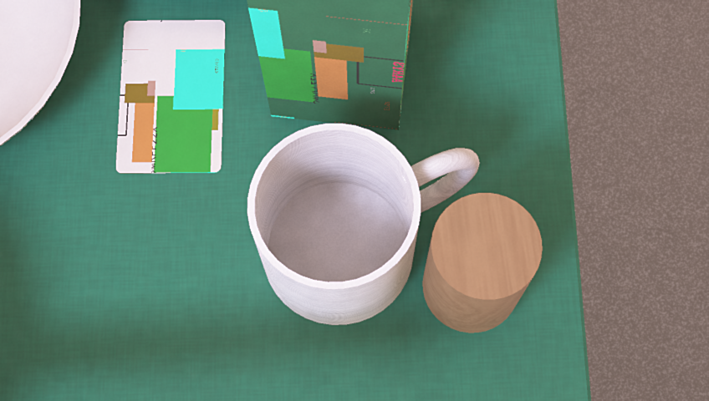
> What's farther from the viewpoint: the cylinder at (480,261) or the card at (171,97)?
the card
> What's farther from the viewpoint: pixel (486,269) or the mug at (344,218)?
the mug at (344,218)
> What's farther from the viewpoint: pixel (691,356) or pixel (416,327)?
pixel (691,356)
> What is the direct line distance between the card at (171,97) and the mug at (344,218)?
4.5 inches
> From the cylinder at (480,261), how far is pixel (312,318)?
4.1 inches
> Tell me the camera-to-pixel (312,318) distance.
22.2 inches
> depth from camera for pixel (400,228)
22.8 inches
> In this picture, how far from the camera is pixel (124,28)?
24.2 inches
